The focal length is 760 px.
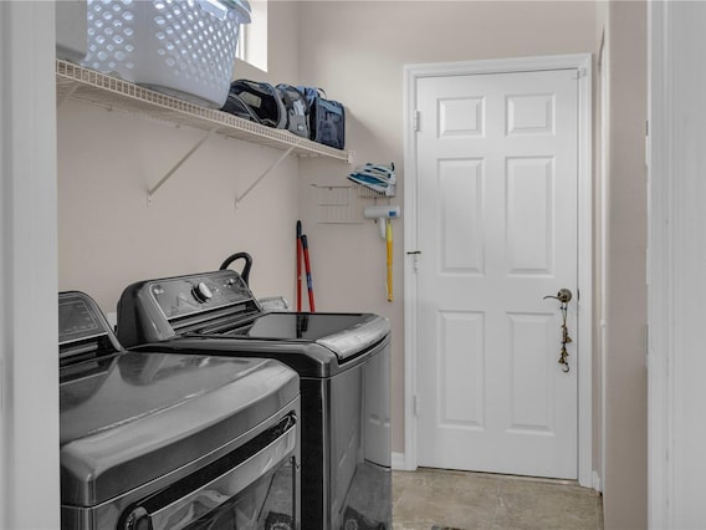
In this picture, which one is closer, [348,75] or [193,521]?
[193,521]

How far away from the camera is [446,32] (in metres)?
3.80

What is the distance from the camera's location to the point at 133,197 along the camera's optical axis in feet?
8.23

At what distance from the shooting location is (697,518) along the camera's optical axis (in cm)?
79

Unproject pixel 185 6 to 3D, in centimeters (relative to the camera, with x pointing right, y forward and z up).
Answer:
(-45, 202, 69)

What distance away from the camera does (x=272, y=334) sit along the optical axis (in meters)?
2.20

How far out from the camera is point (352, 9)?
3938 millimetres

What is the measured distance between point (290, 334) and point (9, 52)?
5.04ft

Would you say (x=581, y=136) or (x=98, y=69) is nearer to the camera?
(x=98, y=69)

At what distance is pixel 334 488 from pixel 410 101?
239 centimetres

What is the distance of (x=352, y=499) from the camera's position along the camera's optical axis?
211 cm

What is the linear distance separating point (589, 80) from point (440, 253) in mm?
1094

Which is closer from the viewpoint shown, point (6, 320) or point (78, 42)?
point (6, 320)

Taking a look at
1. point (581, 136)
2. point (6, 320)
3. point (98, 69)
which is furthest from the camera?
point (581, 136)

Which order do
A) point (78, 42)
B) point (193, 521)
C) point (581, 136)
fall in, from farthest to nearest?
point (581, 136) → point (78, 42) → point (193, 521)

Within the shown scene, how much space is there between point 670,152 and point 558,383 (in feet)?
10.1

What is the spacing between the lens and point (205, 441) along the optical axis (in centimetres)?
131

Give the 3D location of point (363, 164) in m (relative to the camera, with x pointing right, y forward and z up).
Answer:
(0.06, 3.94, 0.52)

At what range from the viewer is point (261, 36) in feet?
11.8

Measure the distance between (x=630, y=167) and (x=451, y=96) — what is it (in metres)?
1.36

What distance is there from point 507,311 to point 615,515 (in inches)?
50.6

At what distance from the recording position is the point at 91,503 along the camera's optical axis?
1.08m

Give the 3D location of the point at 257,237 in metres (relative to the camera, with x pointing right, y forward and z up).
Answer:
(-0.43, 3.45, 0.13)
